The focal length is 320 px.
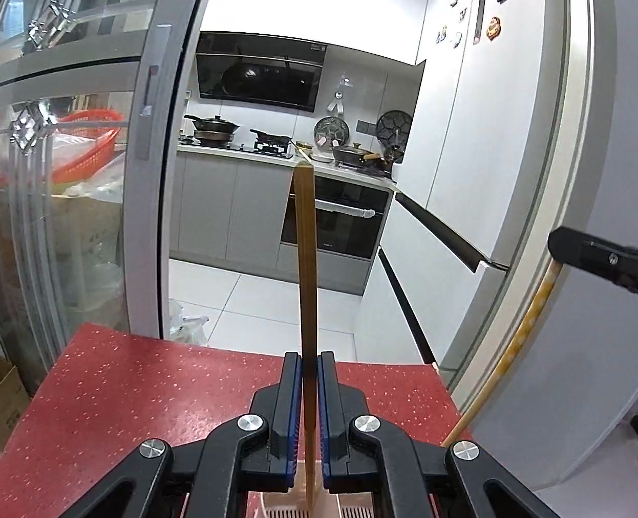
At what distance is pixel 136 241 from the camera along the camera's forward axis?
47.2 centimetres

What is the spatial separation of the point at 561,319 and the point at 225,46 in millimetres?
2274

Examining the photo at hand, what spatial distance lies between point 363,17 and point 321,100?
726 mm

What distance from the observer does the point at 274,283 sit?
80.40 inches

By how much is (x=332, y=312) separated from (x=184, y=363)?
141.8cm

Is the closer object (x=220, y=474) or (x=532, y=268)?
(x=220, y=474)

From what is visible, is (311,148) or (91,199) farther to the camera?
(311,148)

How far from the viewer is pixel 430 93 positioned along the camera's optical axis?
1.087m

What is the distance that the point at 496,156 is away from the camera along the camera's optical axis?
0.600 metres

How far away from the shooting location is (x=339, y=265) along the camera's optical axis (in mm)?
2048

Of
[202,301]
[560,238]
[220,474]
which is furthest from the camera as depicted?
[202,301]

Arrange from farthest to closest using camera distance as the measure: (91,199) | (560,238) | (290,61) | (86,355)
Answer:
(290,61) > (91,199) > (86,355) > (560,238)

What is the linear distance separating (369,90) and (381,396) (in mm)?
2187

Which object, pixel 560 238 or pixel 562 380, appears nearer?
pixel 560 238

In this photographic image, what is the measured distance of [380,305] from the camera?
1265 mm

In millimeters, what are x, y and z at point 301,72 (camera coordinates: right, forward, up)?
(-118, 2005, 1355)

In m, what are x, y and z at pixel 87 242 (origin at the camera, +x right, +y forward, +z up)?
(-0.534, 0.590, 0.048)

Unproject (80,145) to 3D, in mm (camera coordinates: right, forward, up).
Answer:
(-526, 523, 266)

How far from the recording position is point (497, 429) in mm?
536

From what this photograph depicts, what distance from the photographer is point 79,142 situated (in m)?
0.513

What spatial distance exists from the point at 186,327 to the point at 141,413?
710 millimetres

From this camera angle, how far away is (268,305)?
179.5cm

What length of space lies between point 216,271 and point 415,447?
2064 millimetres
